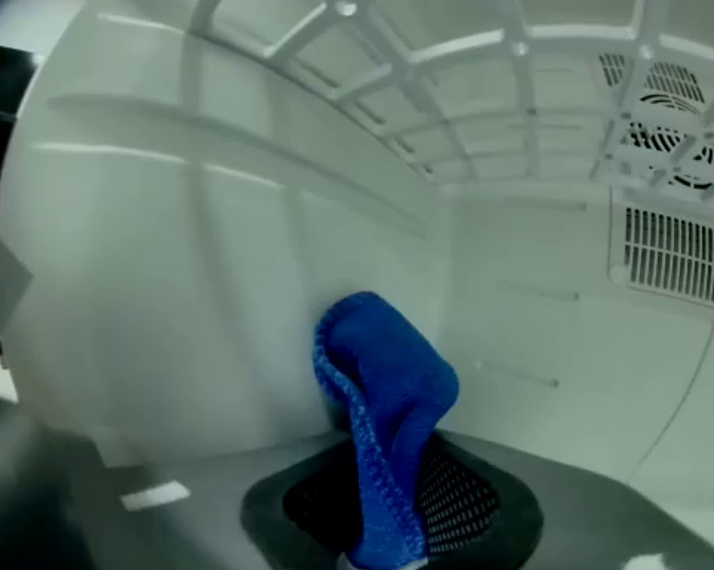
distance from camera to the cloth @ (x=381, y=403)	8 centimeters
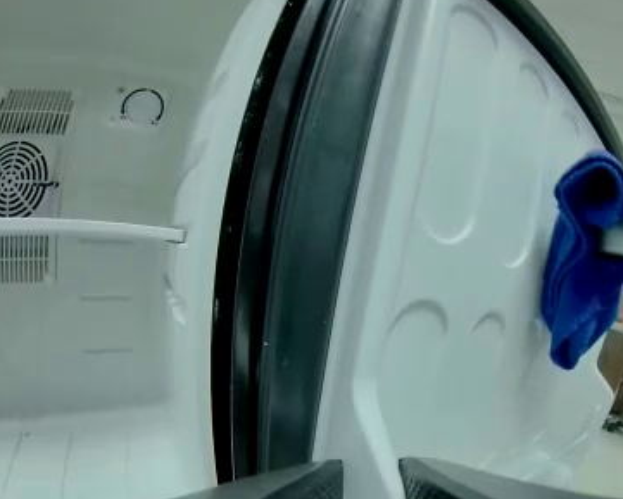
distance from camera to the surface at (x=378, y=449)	7 centimeters
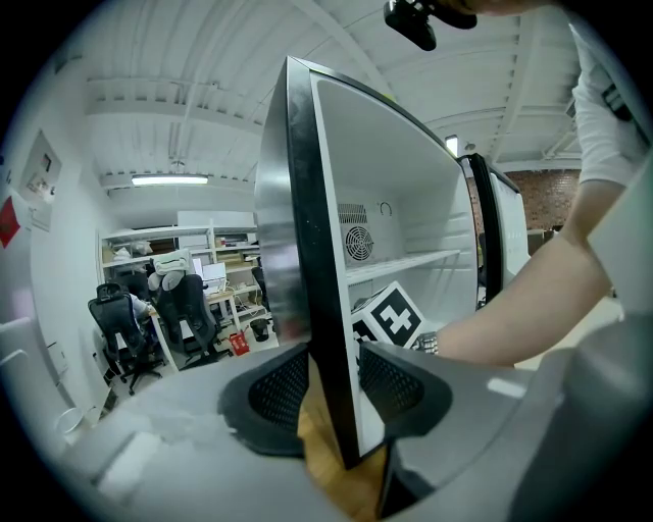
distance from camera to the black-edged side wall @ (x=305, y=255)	10 centimeters
